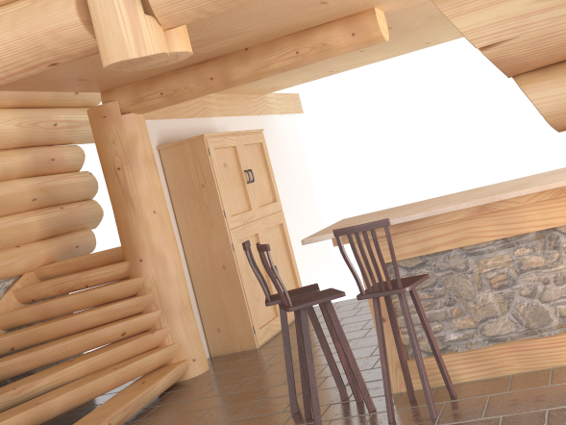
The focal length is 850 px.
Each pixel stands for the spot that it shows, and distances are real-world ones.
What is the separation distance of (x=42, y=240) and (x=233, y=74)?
289cm

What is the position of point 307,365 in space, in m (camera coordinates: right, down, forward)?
(0.17, 1.06, 5.98)

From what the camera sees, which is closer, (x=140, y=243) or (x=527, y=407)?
(x=527, y=407)

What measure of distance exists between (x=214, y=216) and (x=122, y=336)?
1.67m

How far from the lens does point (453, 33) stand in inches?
441

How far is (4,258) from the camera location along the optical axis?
8639 mm

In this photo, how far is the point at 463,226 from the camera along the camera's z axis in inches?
237

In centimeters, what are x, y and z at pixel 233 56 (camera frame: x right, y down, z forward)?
(-49, -152, 824)

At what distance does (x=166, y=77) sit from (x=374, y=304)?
3.81 metres

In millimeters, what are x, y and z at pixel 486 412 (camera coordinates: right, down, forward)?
(1276, 1245, 5393)

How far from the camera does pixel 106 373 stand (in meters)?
7.84

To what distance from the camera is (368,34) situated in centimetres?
775

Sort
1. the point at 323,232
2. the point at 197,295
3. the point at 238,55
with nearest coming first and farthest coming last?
the point at 323,232 < the point at 238,55 < the point at 197,295

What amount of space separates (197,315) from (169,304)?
32.9 inches

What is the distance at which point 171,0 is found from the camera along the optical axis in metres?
4.75

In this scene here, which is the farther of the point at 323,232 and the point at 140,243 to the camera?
the point at 140,243

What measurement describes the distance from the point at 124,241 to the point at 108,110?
1.35 metres

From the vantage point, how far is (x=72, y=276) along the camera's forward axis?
28.8 ft

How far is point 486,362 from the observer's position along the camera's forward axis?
6075 millimetres

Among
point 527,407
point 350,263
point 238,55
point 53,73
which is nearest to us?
point 527,407

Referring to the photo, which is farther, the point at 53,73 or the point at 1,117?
the point at 1,117

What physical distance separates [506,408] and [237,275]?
4460 mm

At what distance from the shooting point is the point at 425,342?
6.24m
